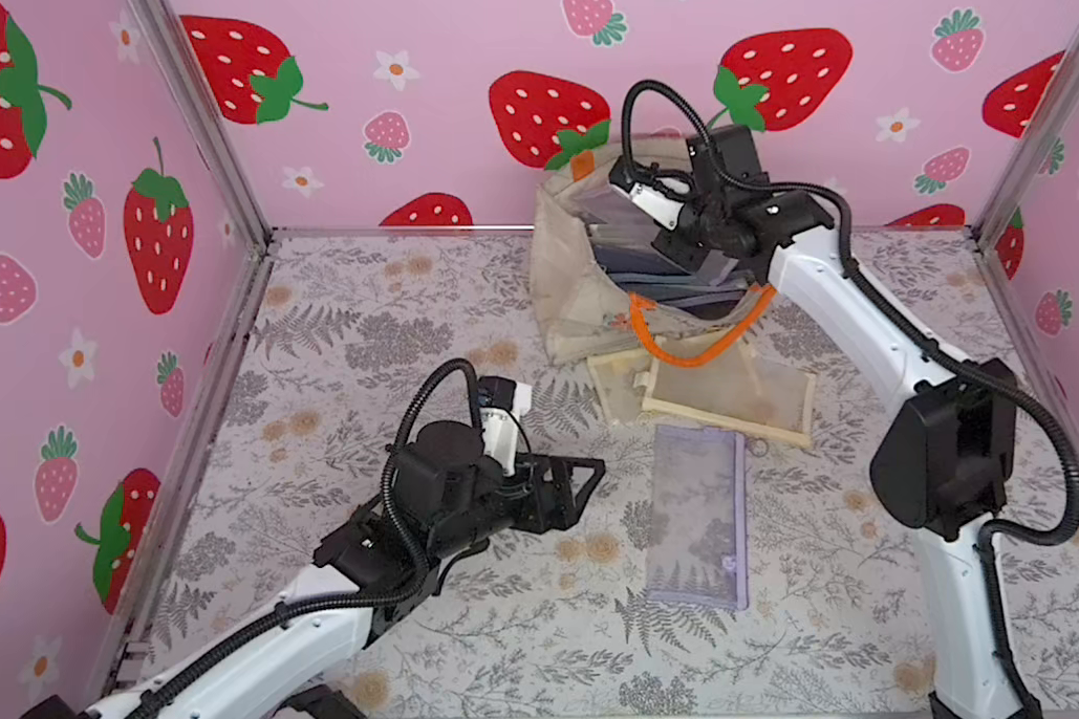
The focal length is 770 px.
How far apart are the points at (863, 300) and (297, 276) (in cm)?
87.6
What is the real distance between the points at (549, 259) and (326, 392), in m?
0.356
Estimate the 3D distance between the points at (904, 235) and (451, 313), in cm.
73.6
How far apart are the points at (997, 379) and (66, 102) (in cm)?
93.9
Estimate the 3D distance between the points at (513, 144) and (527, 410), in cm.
53.5
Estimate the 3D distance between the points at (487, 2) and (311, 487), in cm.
65.2
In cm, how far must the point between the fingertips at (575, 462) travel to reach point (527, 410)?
9.6
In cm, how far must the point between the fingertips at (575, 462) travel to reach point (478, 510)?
15.0
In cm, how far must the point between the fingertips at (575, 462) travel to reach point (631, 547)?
17.7
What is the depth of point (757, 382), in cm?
105.3
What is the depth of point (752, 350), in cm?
109.2
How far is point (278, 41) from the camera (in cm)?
101.9
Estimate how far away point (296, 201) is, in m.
1.229
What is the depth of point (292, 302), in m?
1.155
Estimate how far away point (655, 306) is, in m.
0.913
